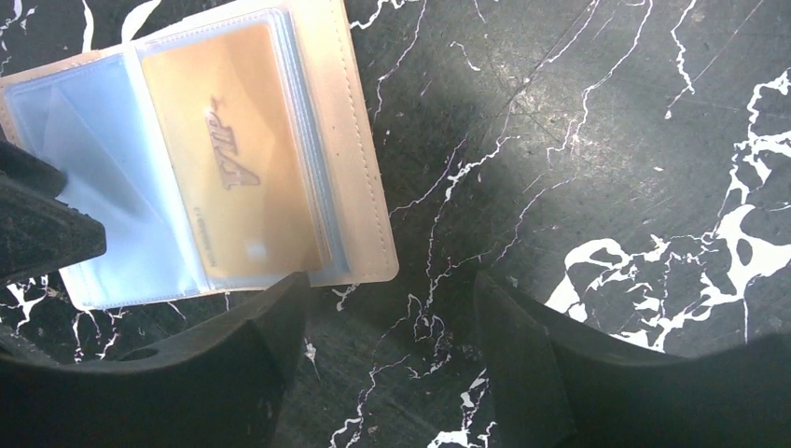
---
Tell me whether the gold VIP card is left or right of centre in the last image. left
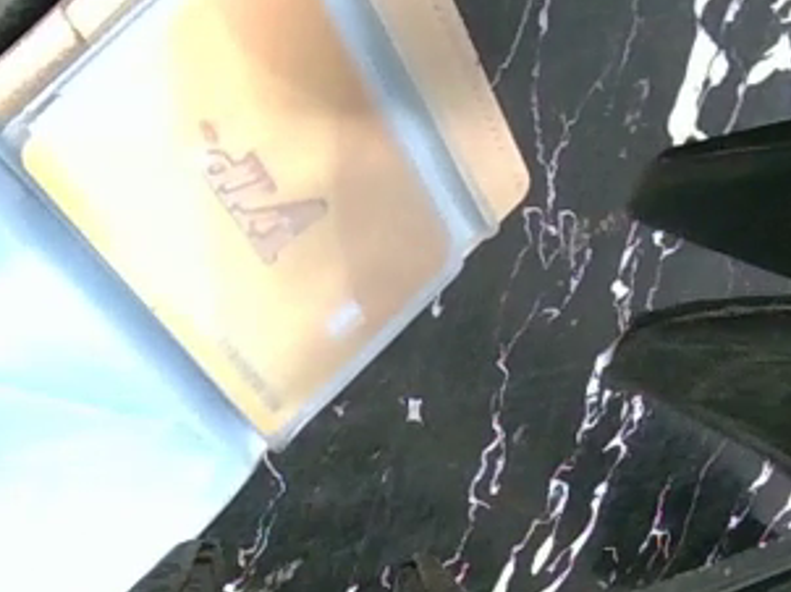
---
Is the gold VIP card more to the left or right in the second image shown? left
